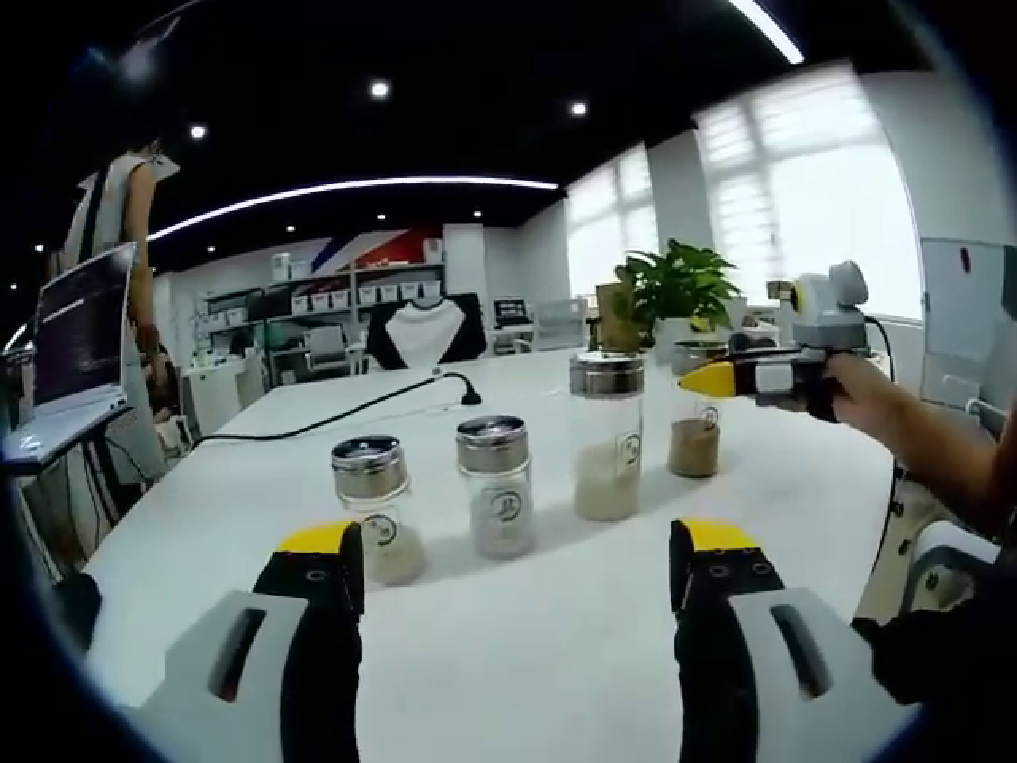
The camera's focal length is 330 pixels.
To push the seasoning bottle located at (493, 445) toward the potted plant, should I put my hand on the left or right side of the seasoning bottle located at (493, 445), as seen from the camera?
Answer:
Left
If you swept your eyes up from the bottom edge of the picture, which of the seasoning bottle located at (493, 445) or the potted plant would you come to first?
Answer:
The seasoning bottle
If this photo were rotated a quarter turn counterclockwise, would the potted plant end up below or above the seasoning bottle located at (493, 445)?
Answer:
Above
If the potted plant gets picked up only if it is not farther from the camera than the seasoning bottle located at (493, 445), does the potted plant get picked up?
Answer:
No
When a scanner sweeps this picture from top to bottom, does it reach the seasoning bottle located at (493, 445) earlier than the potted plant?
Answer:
No
